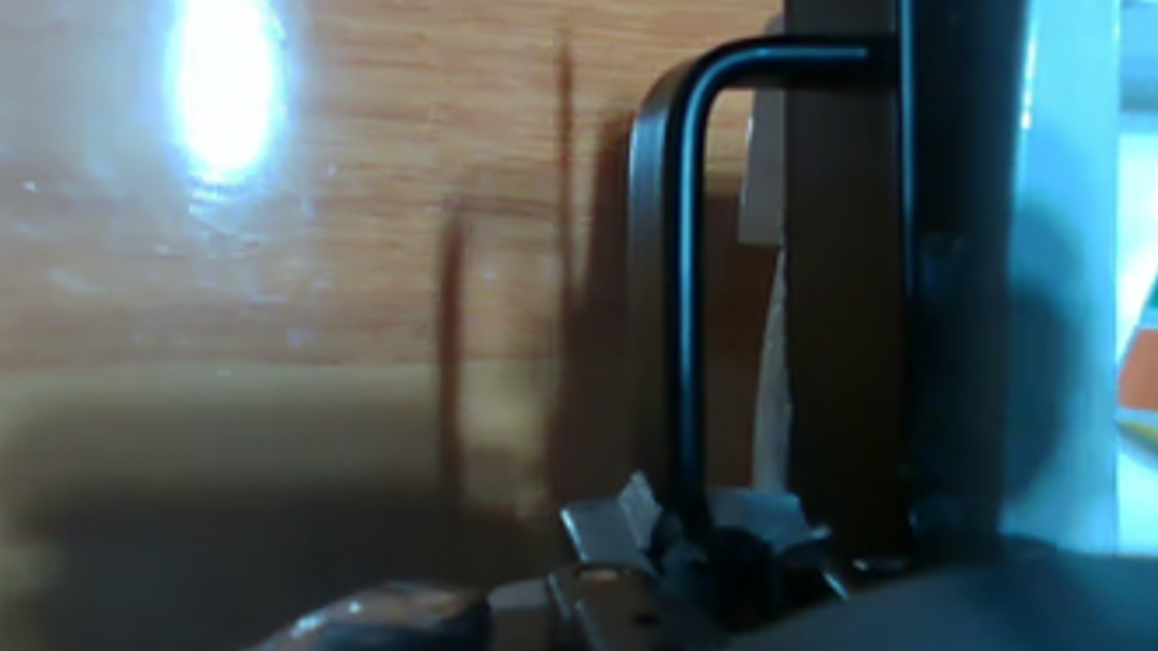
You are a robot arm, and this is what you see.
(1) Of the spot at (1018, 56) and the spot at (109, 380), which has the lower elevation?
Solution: spot at (109, 380)
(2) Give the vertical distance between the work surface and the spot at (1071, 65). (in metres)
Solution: 0.214
